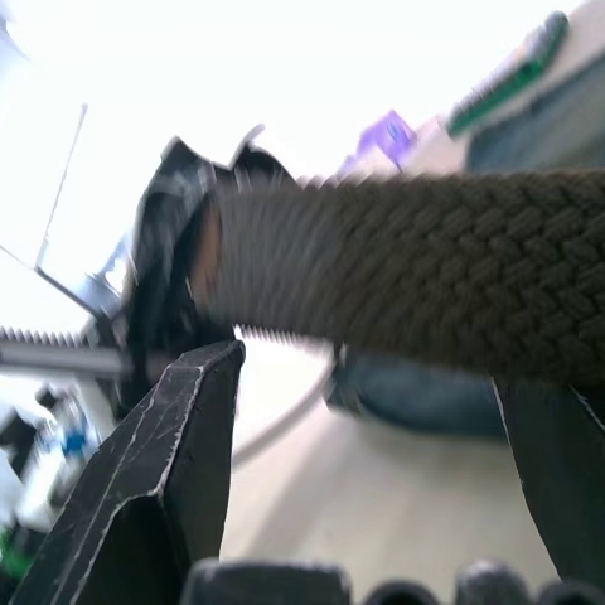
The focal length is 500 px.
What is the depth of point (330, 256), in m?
0.083
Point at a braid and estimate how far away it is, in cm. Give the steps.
Position in the image: (499, 289)
Edges: (465, 178), (465, 367)
Apparent span = 367 - 178 = 189 px
True span: about 2.8 cm
Distance = focal length * true span / apparent span = 500 * 2.8 / 189 = 7.4 cm
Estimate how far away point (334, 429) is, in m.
0.349
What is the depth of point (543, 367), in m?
0.069
